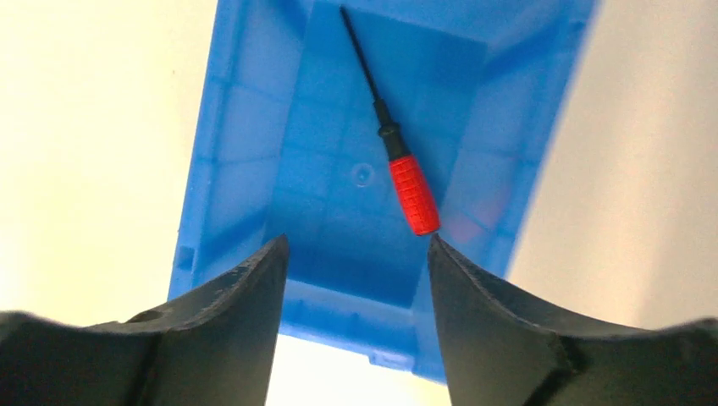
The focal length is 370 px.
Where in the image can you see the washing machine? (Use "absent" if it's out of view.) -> absent
Where in the image do you see the bin, and how far from the camera (in cm)? (Use "absent" if it's out of view.) -> 254,135, 20.4 centimetres
am i right that point 503,150 is further from camera than point 443,179 -> no
